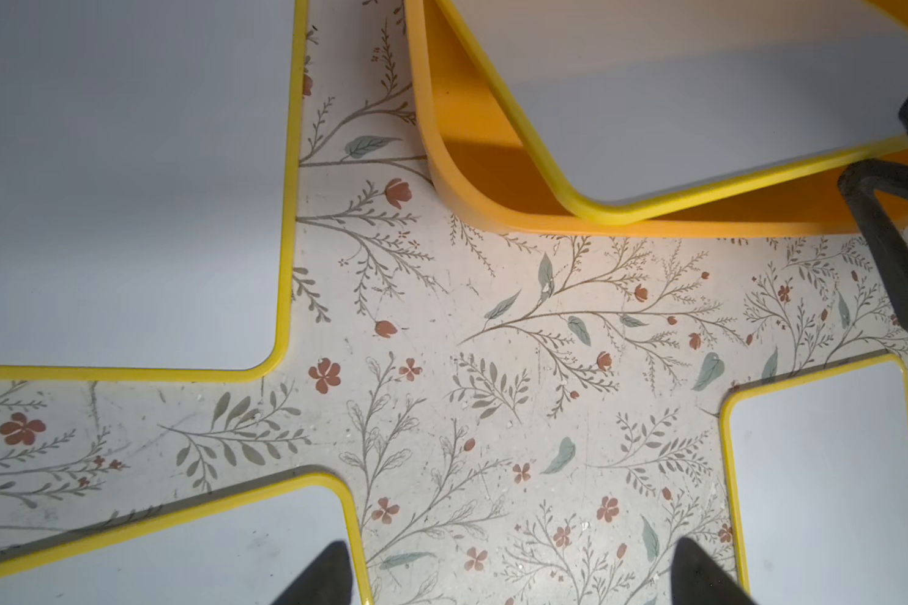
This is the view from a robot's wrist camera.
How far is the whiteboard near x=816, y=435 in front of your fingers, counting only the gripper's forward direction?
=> It's 20.2 centimeters.
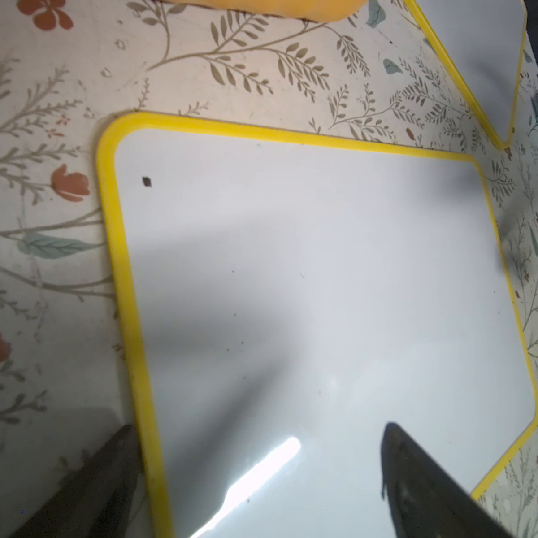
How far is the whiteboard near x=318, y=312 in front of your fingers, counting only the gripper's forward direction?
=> It's 5.9 centimeters.
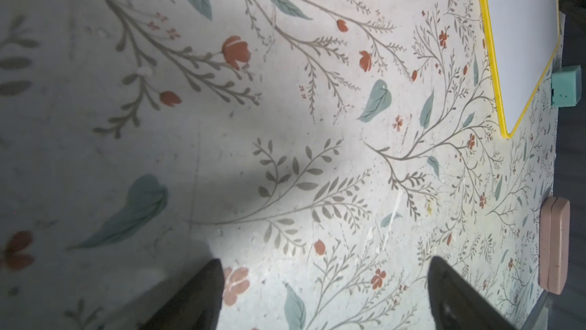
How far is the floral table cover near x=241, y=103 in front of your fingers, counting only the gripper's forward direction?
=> It's 3.3 centimeters.
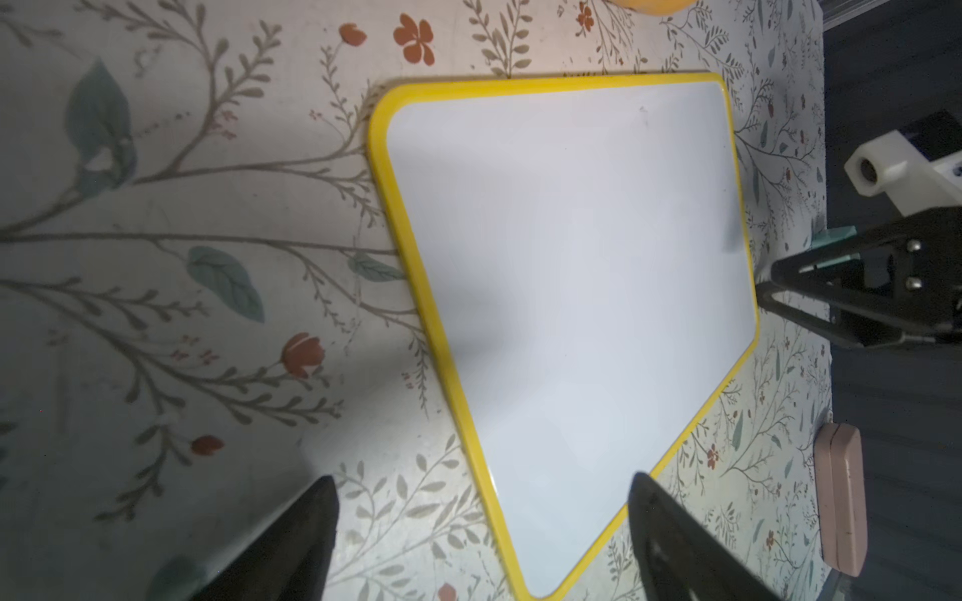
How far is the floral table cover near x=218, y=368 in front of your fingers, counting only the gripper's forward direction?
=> It's 1.0 centimeters.
